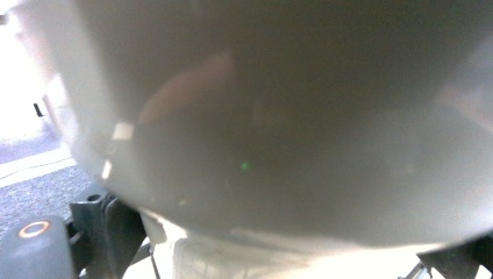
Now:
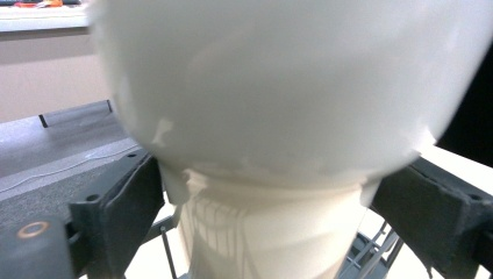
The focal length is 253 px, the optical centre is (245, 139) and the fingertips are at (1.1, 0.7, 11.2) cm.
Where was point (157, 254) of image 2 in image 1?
[145, 272]
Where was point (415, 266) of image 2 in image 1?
out of view
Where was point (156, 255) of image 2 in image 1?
[144, 273]
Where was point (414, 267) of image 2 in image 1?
out of view
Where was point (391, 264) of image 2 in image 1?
out of view
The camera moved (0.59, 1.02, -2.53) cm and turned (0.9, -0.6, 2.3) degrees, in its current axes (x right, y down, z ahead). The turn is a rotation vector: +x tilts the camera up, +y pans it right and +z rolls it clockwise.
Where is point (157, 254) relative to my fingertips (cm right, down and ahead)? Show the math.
In image 1: (145, 272)
Lens distortion: small
Without the rotation = (145, 272) rotated by (-0.9, 0.6, -2.3) degrees = (153, 280)
Shift in y = 280 - 254 = 26 px
Pixels from centre = 280 - 139 = 141 px
Depth = (focal length × move down - pixels from centre × move ahead) / shift = (253 × 1.02 - 141 × (-2.53)) / 26 = (258.06 - (-356.73)) / 26 = 614.79 / 26 = 23.6 cm
Right of the camera = (x - centre x) × depth / focal length = (157 - 245) × 23.6 / 253 = -8.2 cm
Down from the camera = (y - centre y) × depth / focal length = (254 - 139) × 23.6 / 253 = 10.7 cm
From the fingertips = (right, down, depth) - fingertips = (-8.2, 10.7, 23.6) - (1.1, 0.7, 11.2) = (-9.3, 10.0, 12.4) cm
Would the fingertips close on that exact spot? no
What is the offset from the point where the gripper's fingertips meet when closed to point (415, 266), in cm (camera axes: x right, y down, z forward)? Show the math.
In image 1: out of view, so can't triangulate
Depth ≈ 24.4 cm
Right of the camera ≈ 16.7 cm
Down from the camera ≈ 12.5 cm
From the fingertips = (right, down, depth) - fingertips = (16.7, 12.5, 24.4) - (1.1, 0.7, 11.2) = (15.6, 11.8, 13.2) cm
Would the fingertips close on that exact spot? no
